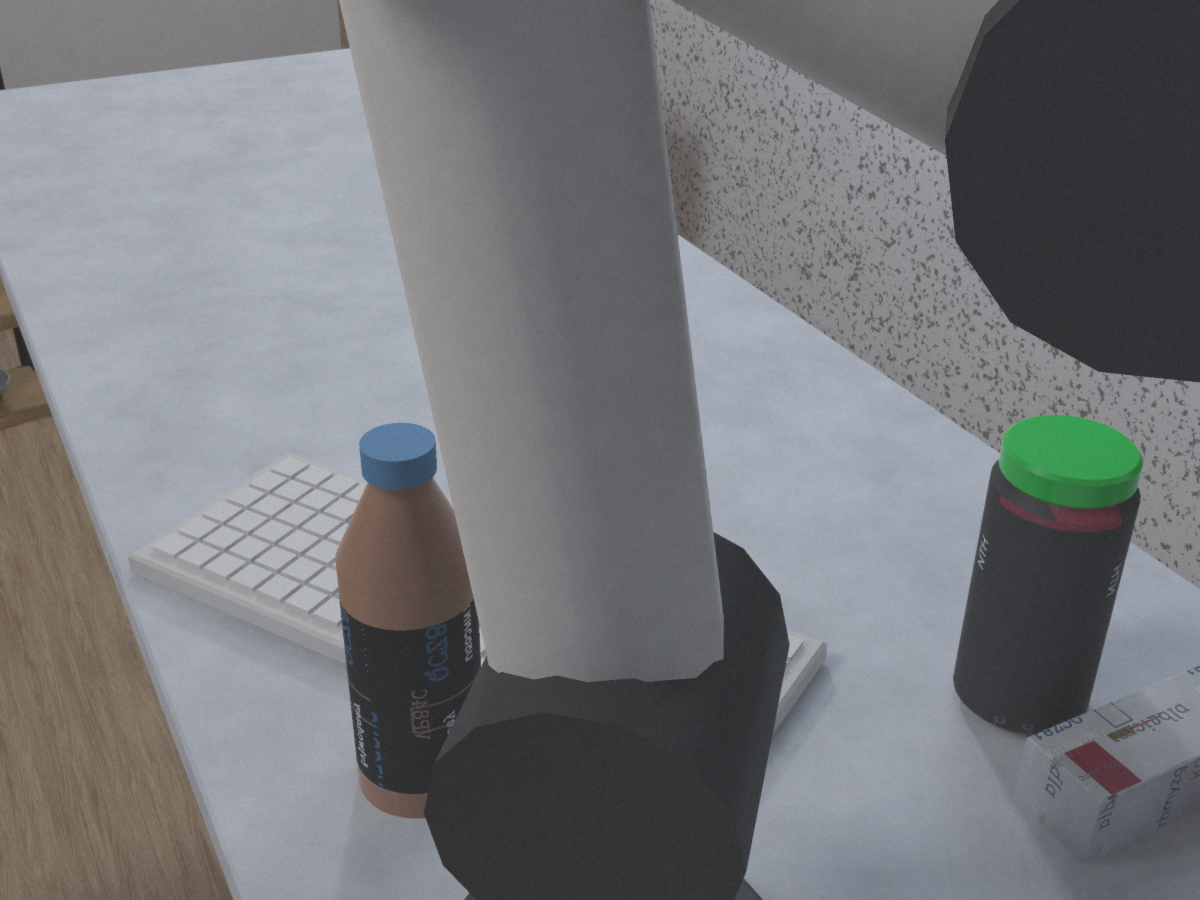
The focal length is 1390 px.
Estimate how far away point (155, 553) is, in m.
0.76
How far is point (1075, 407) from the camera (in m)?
1.15
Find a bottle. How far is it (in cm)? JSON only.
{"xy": [404, 618], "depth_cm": 55.7}
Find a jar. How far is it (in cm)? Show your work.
Location: (1046, 571)
Edges: (1004, 729), (1082, 418)
Size in pixels = √((1082 - 1004)² + (729 - 418)²) = 321 px
Physical size ≈ 15.2 cm
Depth = focal length × physical size / size in pixels = 1390 × 15.2 / 321 = 65.8 cm
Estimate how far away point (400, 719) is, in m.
0.58
